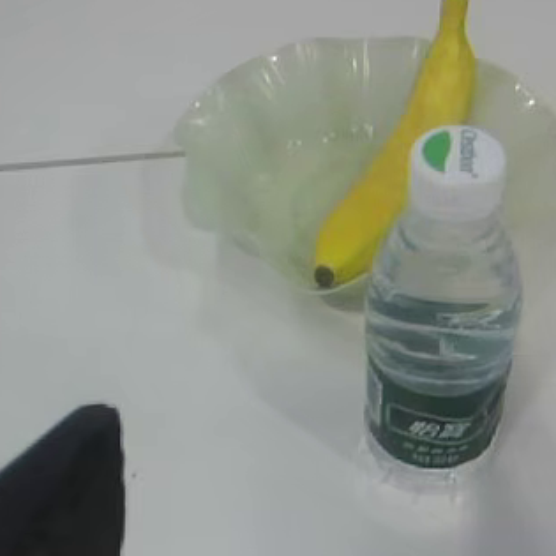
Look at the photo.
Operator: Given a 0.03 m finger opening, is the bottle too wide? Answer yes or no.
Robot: Yes.
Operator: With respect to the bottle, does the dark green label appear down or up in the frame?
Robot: Down.
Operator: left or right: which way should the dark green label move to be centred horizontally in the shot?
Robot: Left.
